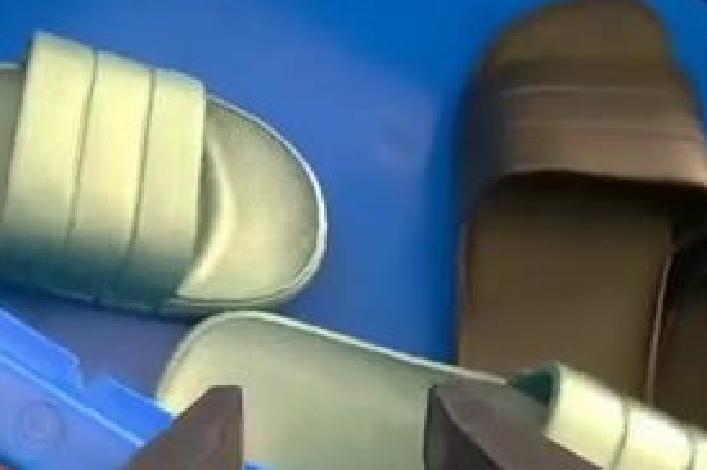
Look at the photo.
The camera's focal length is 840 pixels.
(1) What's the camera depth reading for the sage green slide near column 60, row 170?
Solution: 315 mm.
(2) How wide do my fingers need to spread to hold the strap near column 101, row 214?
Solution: 72 mm.
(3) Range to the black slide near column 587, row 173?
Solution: 349 mm.
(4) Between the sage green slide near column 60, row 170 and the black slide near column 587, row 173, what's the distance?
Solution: 214 mm.
